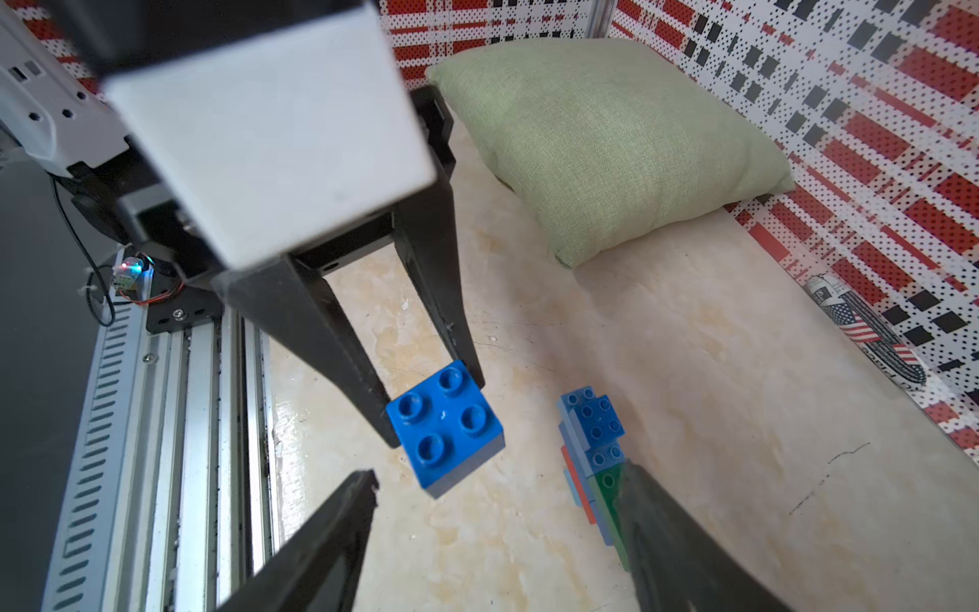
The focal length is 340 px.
> Right or left: which way to slide the gripper toward the blue block at (443, 419)? Tell me briefly.
Hmm, left.
> What's the along-axis gap between the gripper tips and the blue block at (443, 419)? Tell me briefly.
Roughly 2.9cm ahead of the tips.
